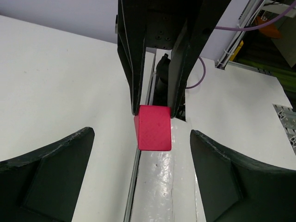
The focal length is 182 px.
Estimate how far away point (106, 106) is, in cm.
55.8
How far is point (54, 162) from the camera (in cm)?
9.0
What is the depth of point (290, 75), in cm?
275.6
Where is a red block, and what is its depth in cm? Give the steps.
Location: (153, 127)
Endpoints: (151, 105), (153, 150)
Span in the image = √((153 - 151)² + (150 - 105)²) = 45 px
Real span ≈ 4.0 cm
Depth = focal length · real span / span in the image = 182 · 4.0 / 45 = 16.2 cm
